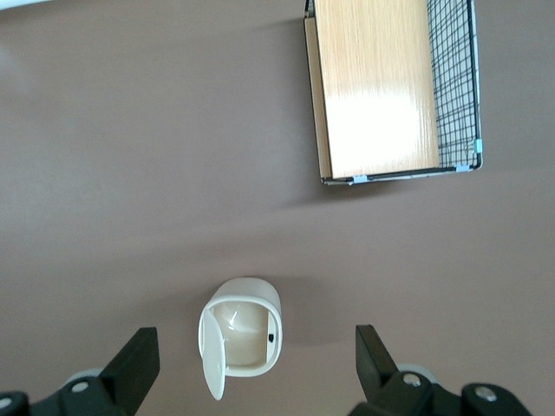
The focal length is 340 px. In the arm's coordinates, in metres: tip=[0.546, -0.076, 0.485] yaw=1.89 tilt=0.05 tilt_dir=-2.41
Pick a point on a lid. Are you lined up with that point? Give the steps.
Lid: at (214, 353)
Going straight down, the gripper lands at: (283, 215)
Gap right in the picture ≈ -0.110 m
Gap up in the picture ≈ -0.202 m
Picture right, in the arm's axes = (cos(yaw), sin(yaw)) = (cos(1.89), sin(1.89)) = (-0.314, 0.949)
Picture up, in the arm's axes = (-sin(yaw), cos(yaw)) = (-0.949, -0.314)
Move = gap right × picture right + gap up × picture up = -0.110 × (-0.314, 0.949) + (-0.202) × (-0.949, -0.314) = (0.226, -0.041) m
New position = tip + move = (0.546, -0.076) + (0.226, -0.041) = (0.772, -0.117) m
Length of the move = √(0.226² + (-0.041)²) = 0.230 m
Lined up (within 0.02 m)? 0.230 ≥ 0.02, so no
